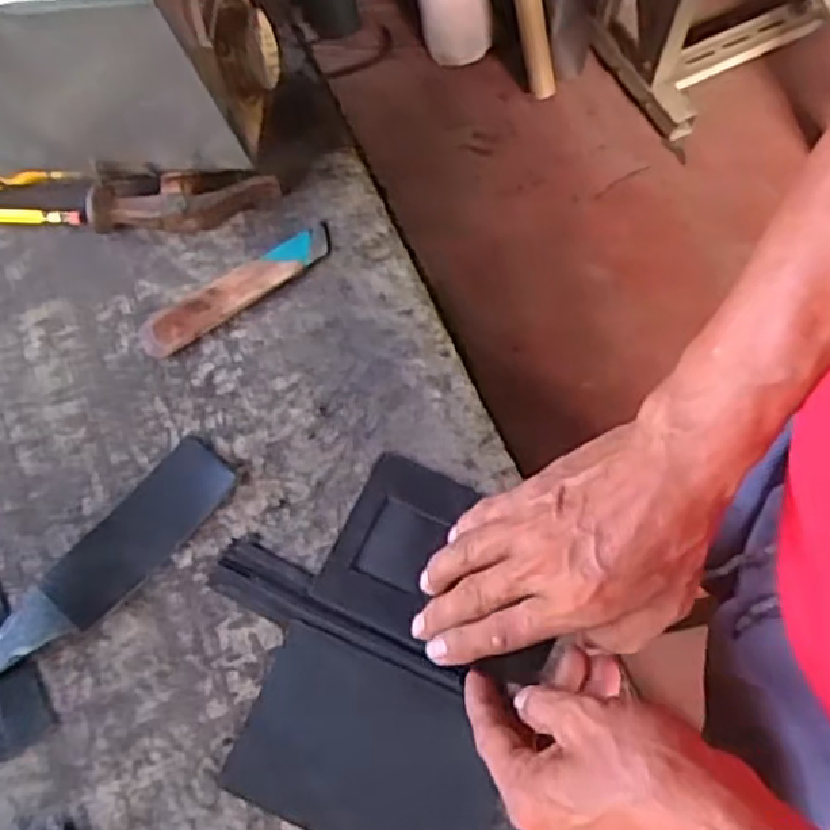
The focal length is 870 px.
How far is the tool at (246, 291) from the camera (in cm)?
53.9
